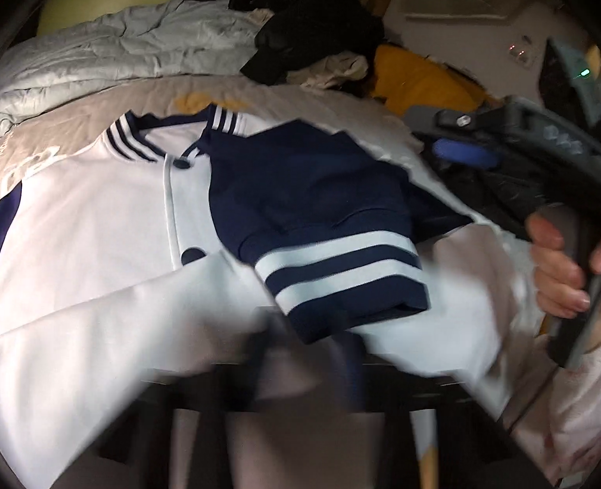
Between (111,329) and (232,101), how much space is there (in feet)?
1.330

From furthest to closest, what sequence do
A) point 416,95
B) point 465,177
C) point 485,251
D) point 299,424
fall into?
point 416,95 > point 465,177 > point 485,251 > point 299,424

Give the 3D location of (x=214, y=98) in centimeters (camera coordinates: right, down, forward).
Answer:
(-15.6, -26.8, 36.1)

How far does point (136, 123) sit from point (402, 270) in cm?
33.5

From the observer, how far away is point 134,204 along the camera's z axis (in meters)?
0.161

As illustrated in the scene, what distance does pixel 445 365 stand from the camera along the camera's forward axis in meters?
0.128

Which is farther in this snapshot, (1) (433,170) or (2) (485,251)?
(1) (433,170)

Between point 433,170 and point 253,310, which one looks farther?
point 433,170

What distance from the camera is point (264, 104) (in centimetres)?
38.1

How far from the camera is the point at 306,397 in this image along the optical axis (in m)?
0.098

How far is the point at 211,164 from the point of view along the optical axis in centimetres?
20.6

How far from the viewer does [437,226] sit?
18.1 cm

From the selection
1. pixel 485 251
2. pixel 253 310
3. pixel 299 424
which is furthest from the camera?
pixel 485 251

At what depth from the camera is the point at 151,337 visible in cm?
10.2

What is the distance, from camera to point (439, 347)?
134mm

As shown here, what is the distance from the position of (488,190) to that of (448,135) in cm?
26.8

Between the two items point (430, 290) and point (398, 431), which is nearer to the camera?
point (398, 431)

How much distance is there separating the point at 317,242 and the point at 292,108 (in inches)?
14.37

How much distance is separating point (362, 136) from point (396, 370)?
1.280 feet

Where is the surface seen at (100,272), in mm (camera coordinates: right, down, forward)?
(-132, 17, 117)

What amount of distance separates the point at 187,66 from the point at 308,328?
2.058 ft

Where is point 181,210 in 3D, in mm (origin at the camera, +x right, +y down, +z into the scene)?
(-92, -27, 169)

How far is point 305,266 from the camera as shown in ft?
0.414
